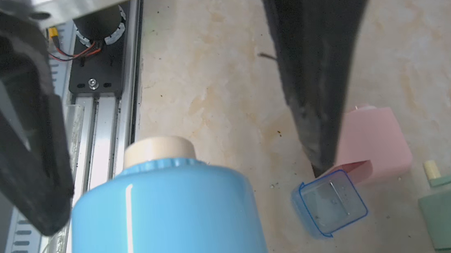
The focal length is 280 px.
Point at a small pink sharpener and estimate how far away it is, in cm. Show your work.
Location: (373, 155)
Edges: (364, 183), (387, 107)
Apparent size = √((387 − 364)² + (183 − 107)²) = 79 px
Physical size ≈ 7.4 cm
Depth = focal length × physical size ÷ apparent size = 280 × 7.4 ÷ 79 = 26.2 cm
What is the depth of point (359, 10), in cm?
6.1
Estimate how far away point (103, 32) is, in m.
0.366
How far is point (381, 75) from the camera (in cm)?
34.5
